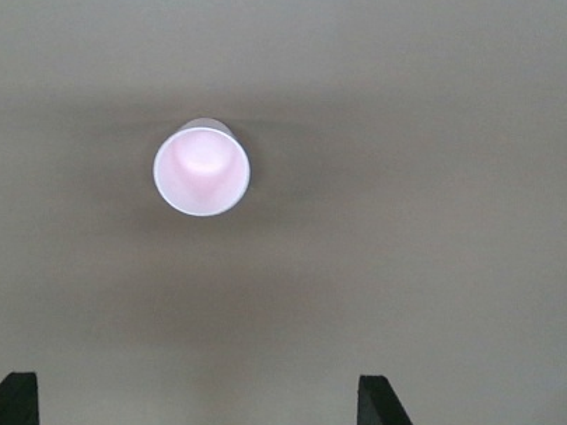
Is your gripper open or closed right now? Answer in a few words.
It is open.
How far away from the viewer does the pink cup at <202, 169> sit?
20.1 in
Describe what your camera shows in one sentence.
A single cup with a white rim and a pinkish-white inside sits on a plain greyish surface, with two dark gripper fingertips showing at the bottom edge.
Depth reading at the surface at <261, 121>?
19.9 in
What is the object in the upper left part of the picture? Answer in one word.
Cup
How far back is the surface at <472, 75> relative to the surface at <35, 420>, as seen by the camera?
14.2 in
